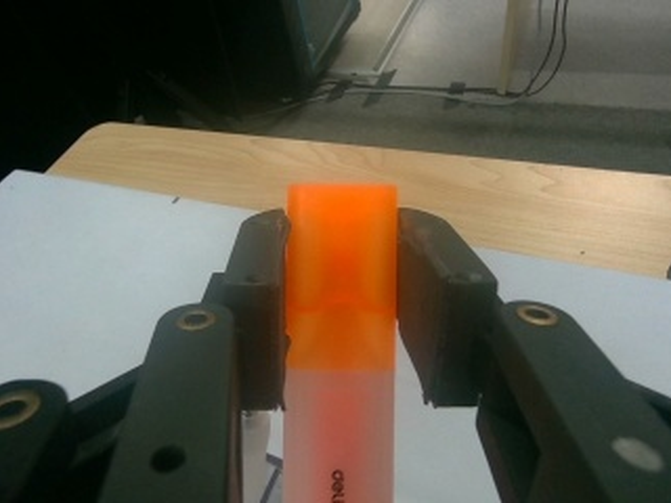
Measure how far the orange highlighter at pixel (342, 315) and the spot at (315, 351) are from each other.
=> roughly 0.9cm
How far is the spot at (617, 296) from me, looking through this camera?
=> roughly 24.4cm
Would you say the spot at (479, 22) sits under 340cm away from the camera? Reply YES or NO.
=> YES
what depth is the orange highlighter at pixel (342, 315) at
=> roughly 9.6cm
What distance separates the spot at (256, 130) from the camera?
=> roughly 155.8cm
Give me the direct distance from the spot at (498, 84) to the spot at (256, 130).
=> roughly 80.0cm
